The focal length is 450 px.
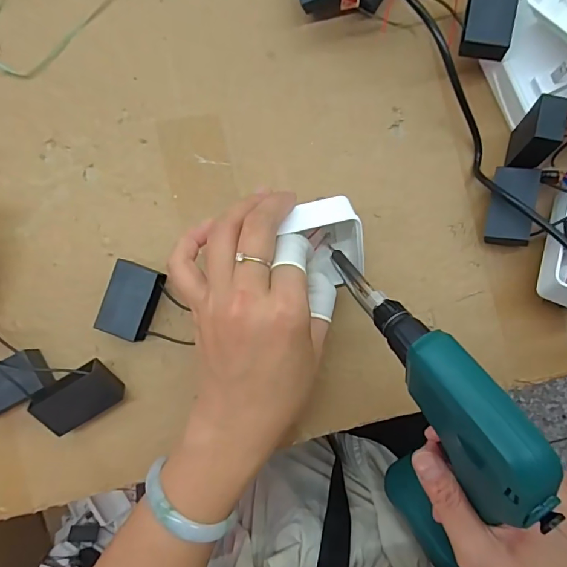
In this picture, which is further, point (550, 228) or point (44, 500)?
point (44, 500)

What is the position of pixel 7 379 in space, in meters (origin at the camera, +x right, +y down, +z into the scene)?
(-0.174, 0.063, 0.301)

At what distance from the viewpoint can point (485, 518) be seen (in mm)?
225

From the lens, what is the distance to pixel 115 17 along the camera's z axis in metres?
0.340

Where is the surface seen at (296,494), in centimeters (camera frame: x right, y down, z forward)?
(1.3, 19.1, 39.4)

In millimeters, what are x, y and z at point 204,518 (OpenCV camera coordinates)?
(-44, 135, 253)

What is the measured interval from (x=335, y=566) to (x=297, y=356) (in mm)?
210

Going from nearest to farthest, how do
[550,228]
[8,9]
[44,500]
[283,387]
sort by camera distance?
[283,387]
[550,228]
[44,500]
[8,9]

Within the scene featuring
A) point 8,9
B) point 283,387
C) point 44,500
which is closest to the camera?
point 283,387

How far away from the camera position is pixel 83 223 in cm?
32.6

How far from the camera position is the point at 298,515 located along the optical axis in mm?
363

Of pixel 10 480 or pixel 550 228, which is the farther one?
pixel 10 480

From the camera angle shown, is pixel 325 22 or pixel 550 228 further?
pixel 325 22

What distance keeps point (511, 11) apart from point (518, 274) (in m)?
0.163

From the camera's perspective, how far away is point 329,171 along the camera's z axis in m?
0.322

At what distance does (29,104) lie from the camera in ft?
1.106

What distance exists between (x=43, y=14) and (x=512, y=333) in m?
0.393

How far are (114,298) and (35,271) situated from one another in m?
0.064

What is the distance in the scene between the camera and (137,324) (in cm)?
30.2

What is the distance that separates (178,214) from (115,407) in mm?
139

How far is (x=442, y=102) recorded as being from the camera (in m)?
0.319

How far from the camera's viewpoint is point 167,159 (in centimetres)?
32.8

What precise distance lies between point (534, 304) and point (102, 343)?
0.978ft
